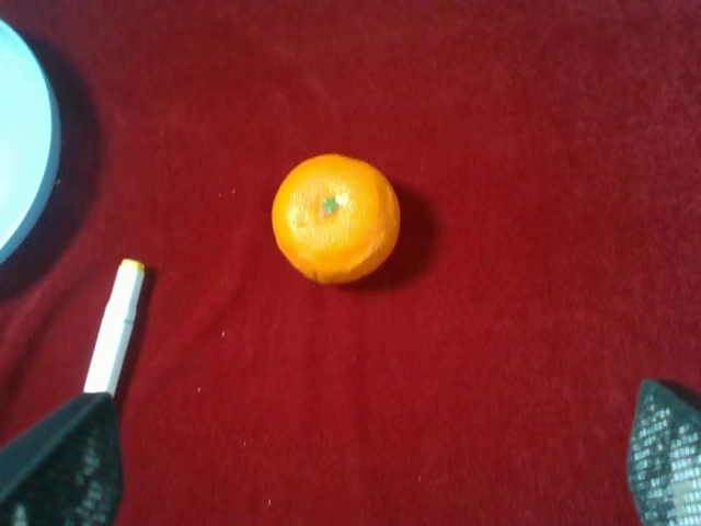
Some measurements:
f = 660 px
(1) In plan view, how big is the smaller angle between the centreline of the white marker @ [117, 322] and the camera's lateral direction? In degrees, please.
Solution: 79 deg
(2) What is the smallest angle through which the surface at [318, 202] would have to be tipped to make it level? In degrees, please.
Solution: 4 deg
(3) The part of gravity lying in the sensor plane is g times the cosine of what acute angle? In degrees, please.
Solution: 76 deg
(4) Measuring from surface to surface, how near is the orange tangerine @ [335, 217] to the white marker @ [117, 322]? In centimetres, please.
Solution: 9.3 cm
